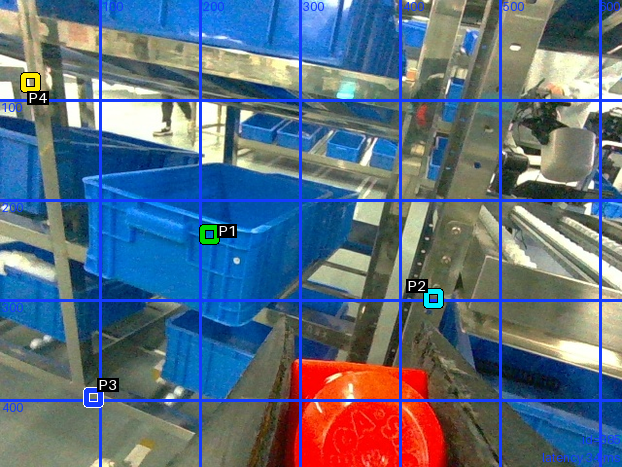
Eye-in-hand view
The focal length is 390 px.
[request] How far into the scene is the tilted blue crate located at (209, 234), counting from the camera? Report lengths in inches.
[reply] 23.1 inches.
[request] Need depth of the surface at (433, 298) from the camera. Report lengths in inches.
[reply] 26.2 inches.
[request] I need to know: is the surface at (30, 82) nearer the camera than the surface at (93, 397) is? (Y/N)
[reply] Y.
